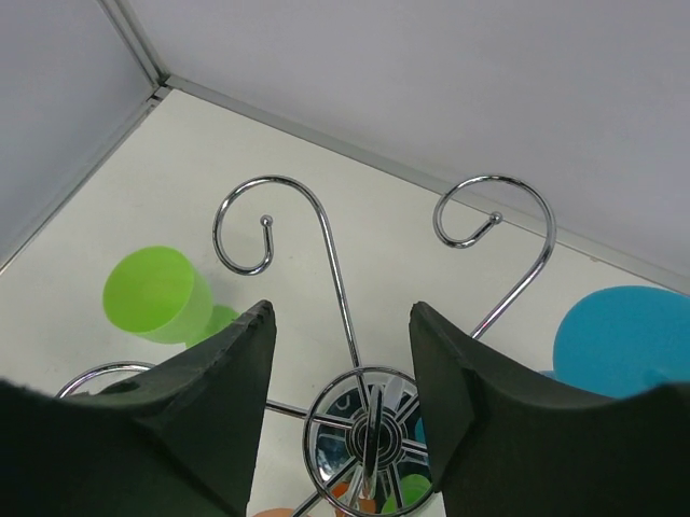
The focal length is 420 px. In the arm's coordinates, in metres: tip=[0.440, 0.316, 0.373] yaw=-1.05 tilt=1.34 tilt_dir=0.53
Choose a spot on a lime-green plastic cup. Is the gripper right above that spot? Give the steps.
Lime-green plastic cup: at (156, 296)
Where the gripper would land: (365, 418)
Error right in the image ≈ -0.212 m
Error up in the image ≈ 0.108 m
Image right, in the arm's axes = (cos(yaw), sin(yaw)) = (cos(-1.05), sin(-1.05)) = (0.498, -0.867)
Image up, in the arm's axes = (-sin(yaw), cos(yaw)) = (0.867, 0.498)
Move = error right · image right + error up · image up = -0.212 · (0.498, -0.867) + 0.108 · (0.867, 0.498) = (-0.012, 0.238) m
Target = tip + move = (0.440, 0.316) + (-0.012, 0.238) = (0.428, 0.554) m
Distance to move = √((-0.012)² + 0.238²) = 0.238 m
Lined up (within 0.02 m)? 0.238 ≥ 0.02, so no
